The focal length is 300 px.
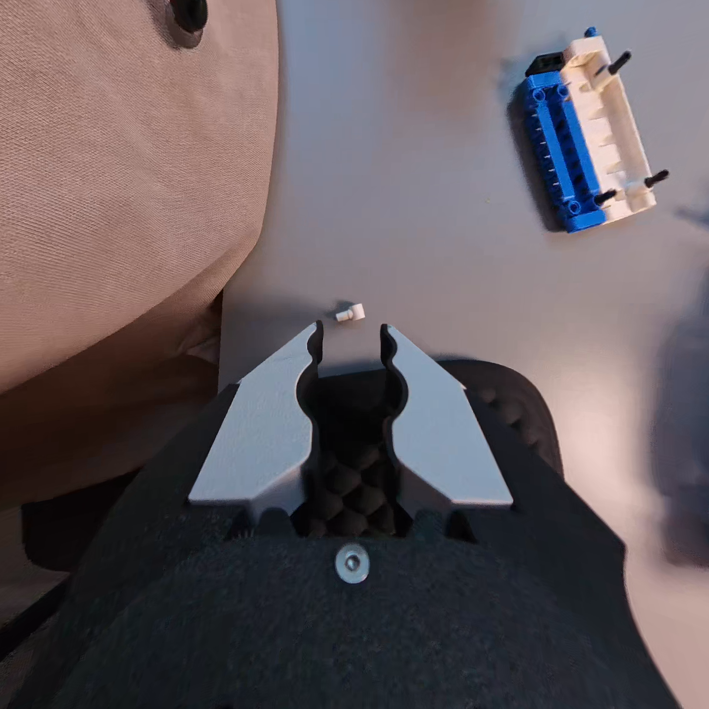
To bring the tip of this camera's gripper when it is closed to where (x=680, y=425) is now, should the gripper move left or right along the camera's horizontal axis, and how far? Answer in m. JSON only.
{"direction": "right", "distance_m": 0.191}

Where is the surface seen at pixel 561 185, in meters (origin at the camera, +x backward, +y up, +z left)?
(-0.163, 0.093, -0.114)

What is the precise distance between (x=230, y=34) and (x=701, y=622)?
0.41 meters

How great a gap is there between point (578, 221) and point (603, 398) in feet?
0.34

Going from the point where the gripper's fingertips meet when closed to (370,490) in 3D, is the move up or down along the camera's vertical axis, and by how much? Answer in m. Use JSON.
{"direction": "down", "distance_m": 0.084}

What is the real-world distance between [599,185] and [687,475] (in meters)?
0.17

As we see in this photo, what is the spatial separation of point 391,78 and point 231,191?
0.12m

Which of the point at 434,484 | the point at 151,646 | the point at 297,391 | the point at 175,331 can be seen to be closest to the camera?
the point at 151,646

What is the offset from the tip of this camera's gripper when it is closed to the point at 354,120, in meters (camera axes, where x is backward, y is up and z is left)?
(-0.023, 0.124, 0.000)

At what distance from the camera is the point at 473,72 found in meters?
0.18

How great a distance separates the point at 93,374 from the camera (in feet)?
0.51

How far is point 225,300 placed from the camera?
0.17 m

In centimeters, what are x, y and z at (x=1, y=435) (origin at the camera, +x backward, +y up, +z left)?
(-14.9, -4.1, 17.7)

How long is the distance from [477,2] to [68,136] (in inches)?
9.03

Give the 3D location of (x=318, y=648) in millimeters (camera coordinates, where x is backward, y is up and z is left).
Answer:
(-41, -40, 5)

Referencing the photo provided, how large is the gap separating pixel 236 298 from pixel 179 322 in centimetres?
3.3

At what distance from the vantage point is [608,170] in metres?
0.17

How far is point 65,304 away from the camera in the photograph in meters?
0.11

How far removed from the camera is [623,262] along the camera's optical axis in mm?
175

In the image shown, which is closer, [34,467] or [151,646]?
[151,646]

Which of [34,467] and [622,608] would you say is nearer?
[622,608]

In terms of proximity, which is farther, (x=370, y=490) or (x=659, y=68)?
(x=659, y=68)

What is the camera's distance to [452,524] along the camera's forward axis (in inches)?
2.57

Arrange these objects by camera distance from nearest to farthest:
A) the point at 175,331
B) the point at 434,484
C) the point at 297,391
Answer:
the point at 434,484, the point at 297,391, the point at 175,331

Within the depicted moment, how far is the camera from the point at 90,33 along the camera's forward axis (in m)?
0.10

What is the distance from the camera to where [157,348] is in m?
0.17

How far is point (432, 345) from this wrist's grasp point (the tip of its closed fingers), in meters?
0.05
